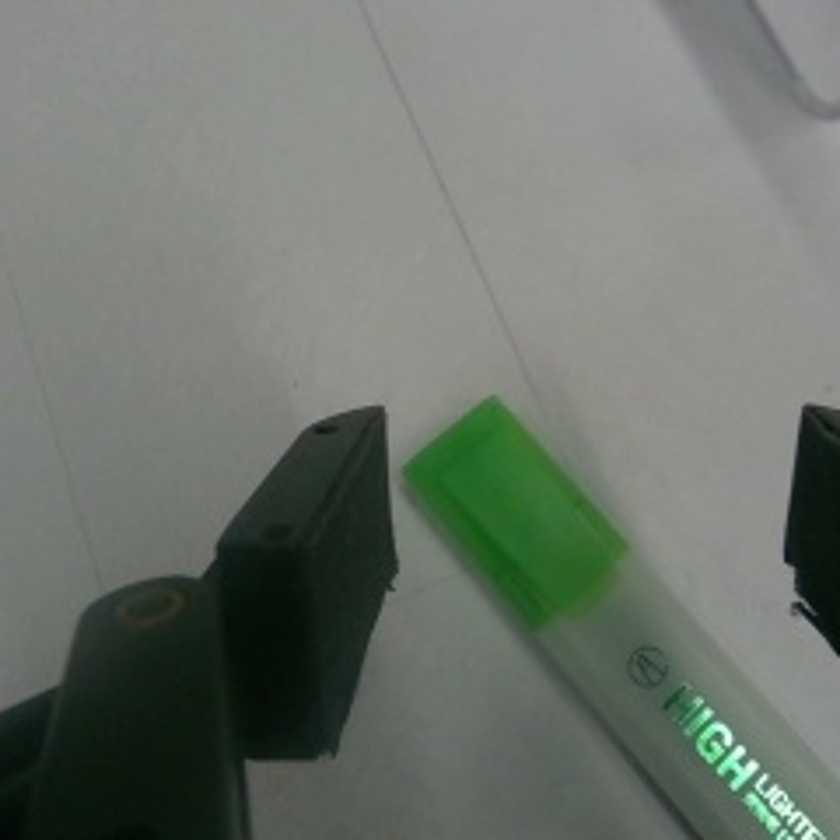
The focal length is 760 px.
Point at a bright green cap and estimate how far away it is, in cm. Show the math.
Position in the image: (505, 498)
Opposite edges: (445, 434), (594, 601)
Apparent size = sqrt((594 - 445)^2 + (601 - 434)^2) = 224 px
Physical size: about 4.1 cm
Depth = focal length * physical size / apparent size = 760 * 4.1 / 224 = 13.9 cm
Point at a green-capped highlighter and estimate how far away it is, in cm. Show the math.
Position in the image: (719, 747)
Opposite edges: (589, 699), (686, 613)
Apparent size = sqrt((686 - 589)^2 + (699 - 613)^2) = 130 px
Physical size: about 2.4 cm
Depth = focal length * physical size / apparent size = 760 * 2.4 / 130 = 14.0 cm
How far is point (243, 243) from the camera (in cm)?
16.3
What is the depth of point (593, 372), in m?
0.162
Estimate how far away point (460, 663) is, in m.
0.146
